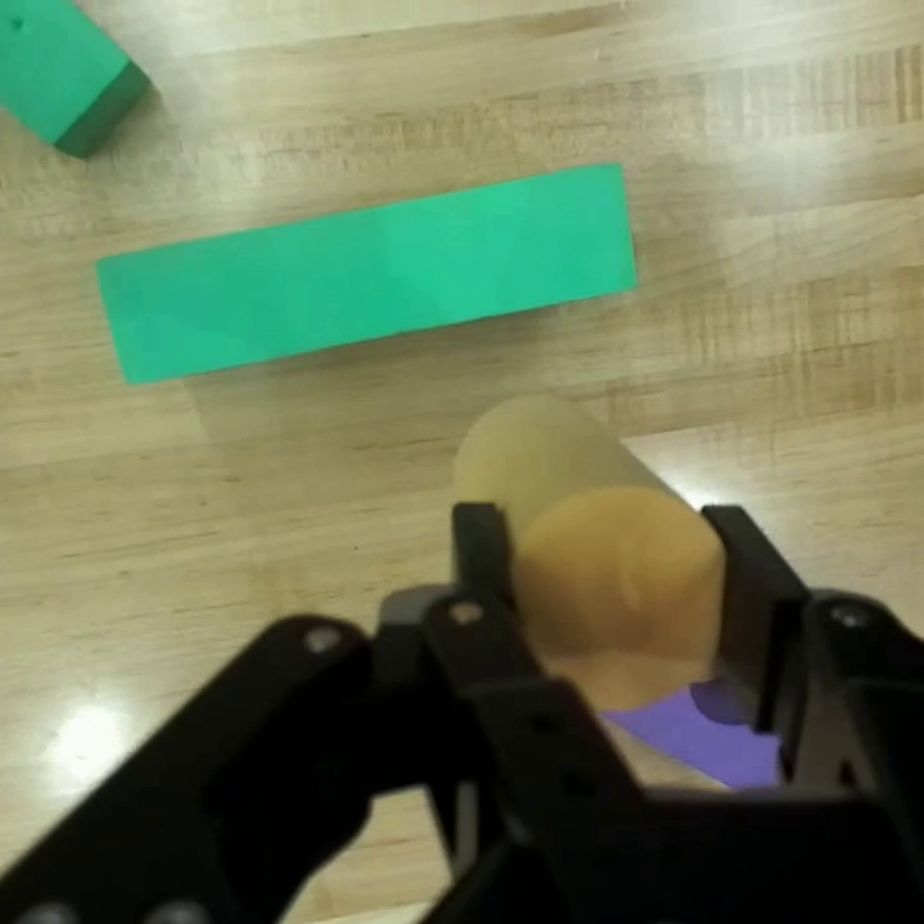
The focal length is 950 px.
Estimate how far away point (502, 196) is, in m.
0.268
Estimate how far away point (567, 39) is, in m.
0.334
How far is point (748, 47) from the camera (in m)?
0.340
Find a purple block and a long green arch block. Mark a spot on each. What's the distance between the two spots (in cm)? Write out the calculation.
Purple block: pixel (705, 744), depth ≈ 35.3 cm
Long green arch block: pixel (369, 275), depth ≈ 26.9 cm
Gap in the image plane ≈ 19.8 cm
Depth gap = 35.3 - 26.9 = 8.4 cm
Total distance = √(gap in the image plane² + depth gap²) = √(19.8² + 8.4²) = 21.5 cm
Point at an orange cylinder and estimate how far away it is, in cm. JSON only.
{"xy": [620, 602], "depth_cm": 15.0}
